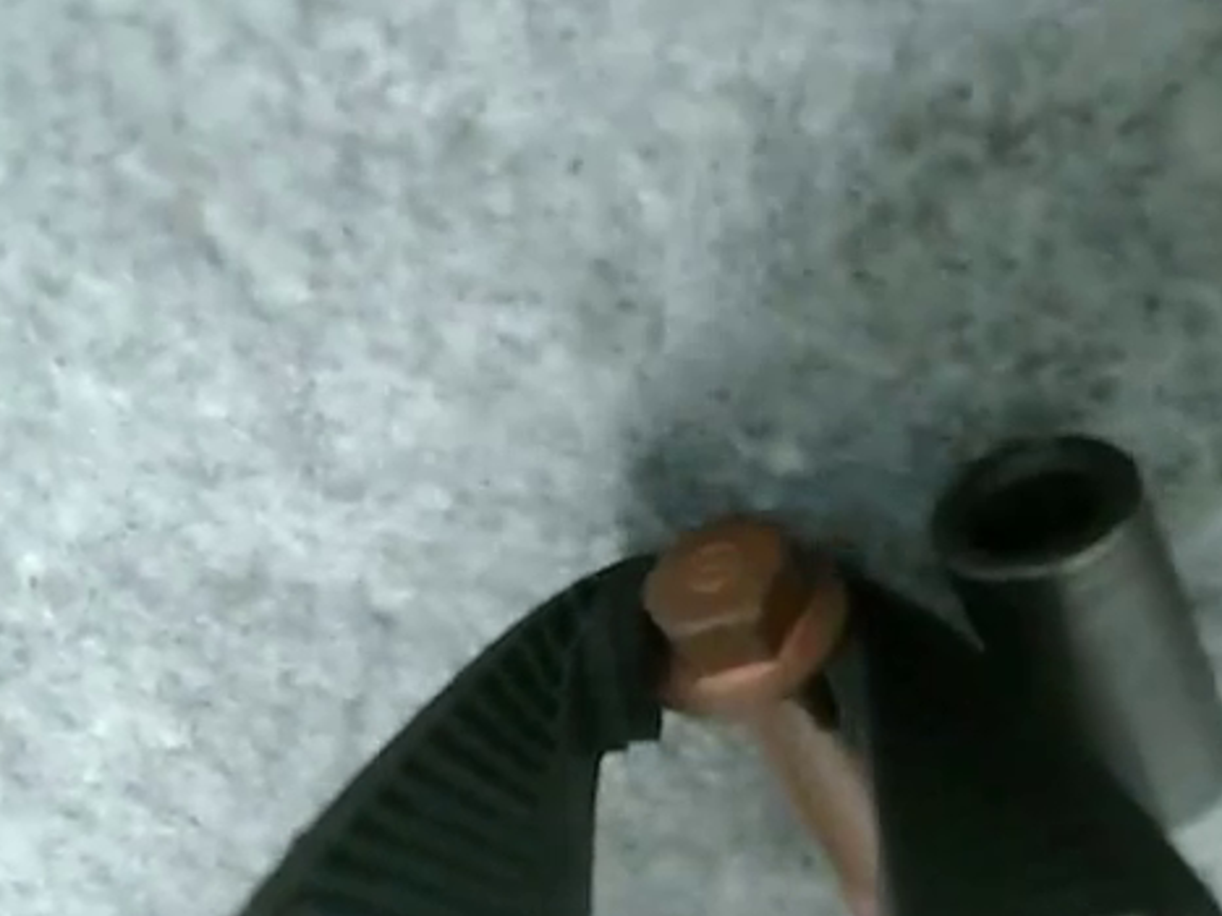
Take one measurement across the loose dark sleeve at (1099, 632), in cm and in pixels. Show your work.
Real span ≈ 1.5 cm
Endpoints: (1018, 665), (1186, 598)
Span in the image = √((1186 - 1018)² + (665 - 598)²) = 181 px
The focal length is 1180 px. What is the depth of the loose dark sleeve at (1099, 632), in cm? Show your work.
Depth = focal length × real span / span in the image = 1180 × 1.5 / 181 = 9.8 cm
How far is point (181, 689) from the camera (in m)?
0.143
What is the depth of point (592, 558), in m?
0.123
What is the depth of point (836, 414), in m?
0.110
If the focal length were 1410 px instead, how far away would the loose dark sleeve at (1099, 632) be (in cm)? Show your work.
Depth = focal length × real span / span in the image = 1410 × 1.5 / 181 = 11.7 cm
